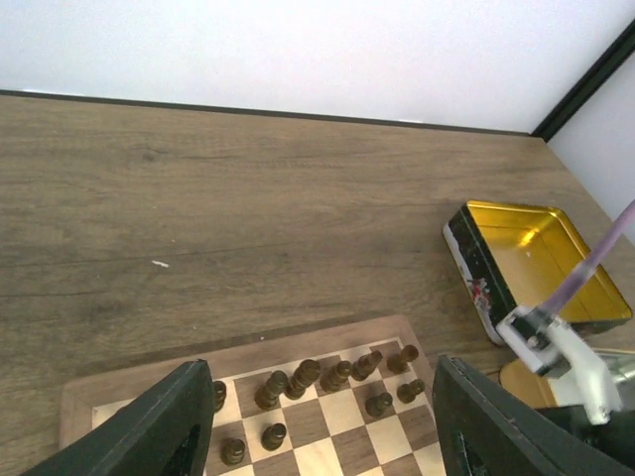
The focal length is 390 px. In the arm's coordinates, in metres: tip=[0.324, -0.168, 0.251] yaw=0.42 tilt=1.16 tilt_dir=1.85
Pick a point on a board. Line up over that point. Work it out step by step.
Board: at (333, 438)
Going straight down, the gripper lands: below the image
Gap right in the image ≈ 0.074 m
Gap up in the image ≈ 0.039 m
Image right, in the arm's axes = (cos(yaw), sin(yaw)) = (cos(0.42), sin(0.42)) = (0.913, 0.408)
Image up, in the arm's axes = (-sin(yaw), cos(yaw)) = (-0.408, 0.913)
Move = gap right · image right + gap up · image up = 0.074 · (0.913, 0.408) + 0.039 · (-0.408, 0.913) = (0.052, 0.066) m
New position = tip + move = (0.324, -0.168) + (0.052, 0.066) = (0.376, -0.102) m
Length of the move = √(0.052² + 0.066²) = 0.084 m
Lined up to begin with (within 0.02 m)? 0.084 ≥ 0.02, so no
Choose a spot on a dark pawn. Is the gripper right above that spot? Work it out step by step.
Dark pawn: at (367, 362)
Going straight down, the gripper lands: below the image
Gap right in the image ≈ 0.092 m
Gap up in the image ≈ 0.088 m
Image right, in the arm's axes = (cos(yaw), sin(yaw)) = (cos(0.42), sin(0.42)) = (0.913, 0.408)
Image up, in the arm's axes = (-sin(yaw), cos(yaw)) = (-0.408, 0.913)
Move = gap right · image right + gap up · image up = 0.092 · (0.913, 0.408) + 0.088 · (-0.408, 0.913) = (0.048, 0.118) m
New position = tip + move = (0.324, -0.168) + (0.048, 0.118) = (0.372, -0.050) m
Length of the move = √(0.048² + 0.118²) = 0.127 m
Lined up (within 0.02 m)? 0.127 ≥ 0.02, so no
